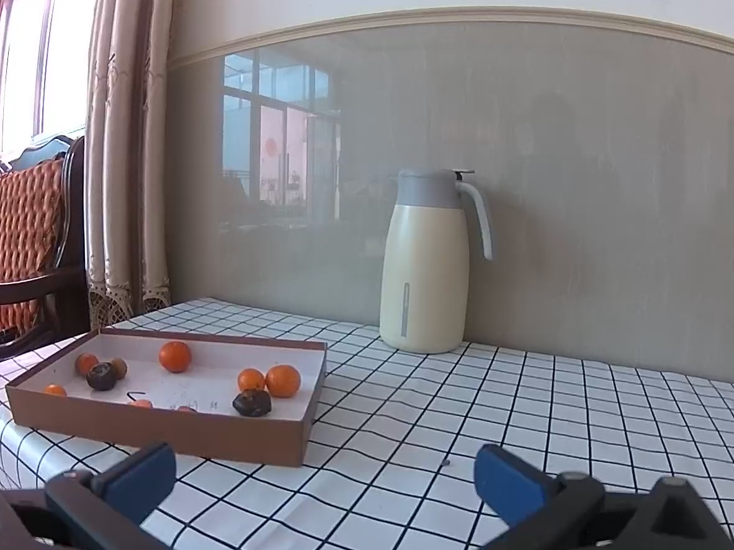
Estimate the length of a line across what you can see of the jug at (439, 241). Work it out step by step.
Actual span ≈ 27.2 cm
Opposite edges: (427, 352), (448, 169)
Span in pixels = √((448 - 427)² + (352 - 169)²) = 184 px
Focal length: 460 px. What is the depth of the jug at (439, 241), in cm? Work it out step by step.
Distance = focal length × actual span / span in pixels = 460 × 27.2 / 184 = 68.0 cm
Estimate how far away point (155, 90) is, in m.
0.84
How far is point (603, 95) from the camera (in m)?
0.56
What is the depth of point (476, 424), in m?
0.48
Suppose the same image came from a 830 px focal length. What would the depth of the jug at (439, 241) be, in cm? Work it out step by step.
Distance = focal length × actual span / span in pixels = 830 × 27.2 / 184 = 122.7 cm
